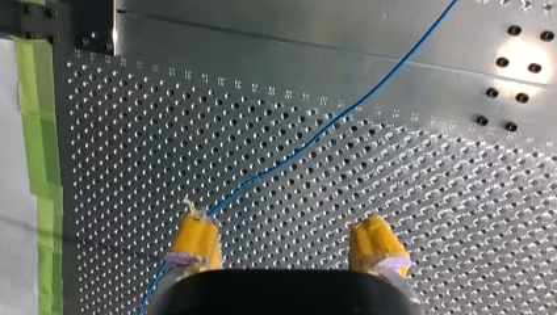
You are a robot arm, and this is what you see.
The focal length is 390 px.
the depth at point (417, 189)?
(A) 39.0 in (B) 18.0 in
B
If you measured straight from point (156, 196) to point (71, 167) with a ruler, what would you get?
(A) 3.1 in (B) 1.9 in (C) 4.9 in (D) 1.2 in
C
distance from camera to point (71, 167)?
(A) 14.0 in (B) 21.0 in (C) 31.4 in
B
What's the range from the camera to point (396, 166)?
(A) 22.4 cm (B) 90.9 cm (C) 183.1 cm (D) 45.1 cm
D
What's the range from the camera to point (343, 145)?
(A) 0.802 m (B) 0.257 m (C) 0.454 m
C
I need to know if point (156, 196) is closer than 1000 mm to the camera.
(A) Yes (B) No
A
